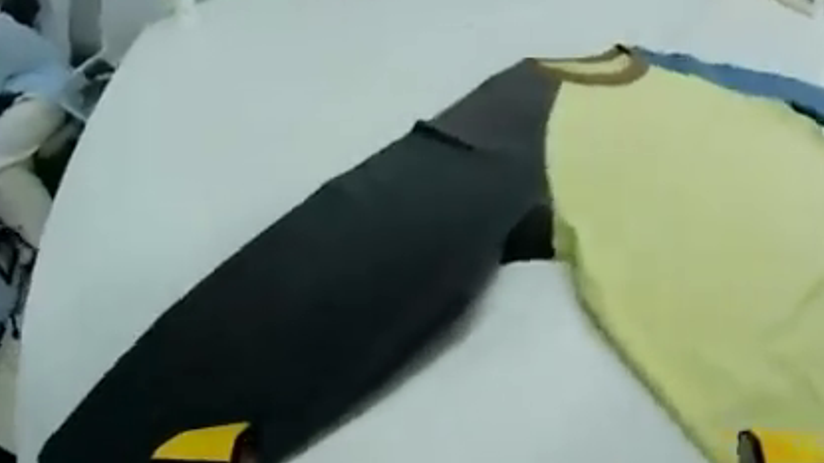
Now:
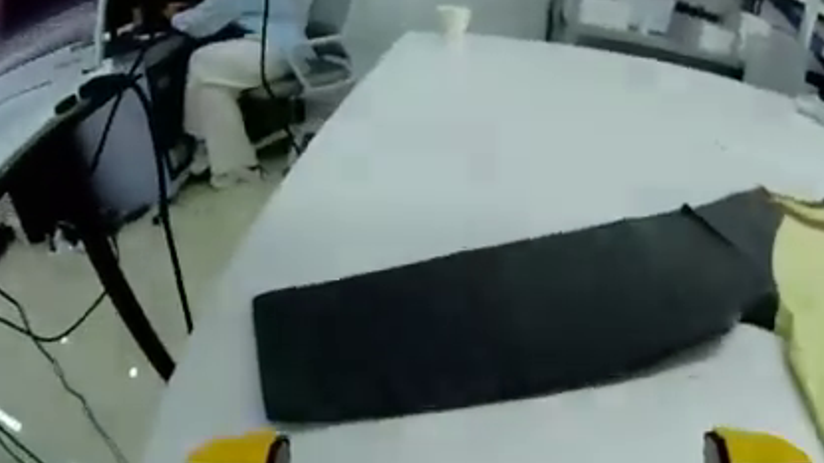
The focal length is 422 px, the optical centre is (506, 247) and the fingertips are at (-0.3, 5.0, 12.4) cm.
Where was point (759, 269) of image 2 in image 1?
[525, 171]
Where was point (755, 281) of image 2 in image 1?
[519, 193]
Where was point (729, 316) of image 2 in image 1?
[485, 261]
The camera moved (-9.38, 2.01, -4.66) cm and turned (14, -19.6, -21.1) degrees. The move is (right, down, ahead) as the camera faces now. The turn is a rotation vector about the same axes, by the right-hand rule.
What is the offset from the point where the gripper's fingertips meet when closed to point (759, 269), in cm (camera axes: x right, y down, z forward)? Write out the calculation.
Same point in image 1: (525, 171)
Lens distortion: too large to triangulate
Estimated depth ≈ 27.2 cm
Right of the camera ≈ 18.7 cm
Down from the camera ≈ 1.6 cm
From the fingertips = (right, down, depth) - fingertips = (18.7, 1.6, 27.2) - (-0.3, 5.0, 12.4) = (19.0, -3.4, 14.8) cm
Would closing now pinch that exact spot? no
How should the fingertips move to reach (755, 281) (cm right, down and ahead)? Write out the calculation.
Same point in image 1: (519, 193)
Lens distortion: too large to triangulate
Estimated depth ≈ 25.8 cm
Right of the camera ≈ 17.4 cm
Down from the camera ≈ 2.4 cm
From the fingertips = (right, down, depth) - fingertips = (17.4, 2.4, 25.8) - (-0.3, 5.0, 12.4) = (17.7, -2.6, 13.4) cm
Would closing now pinch that exact spot? no
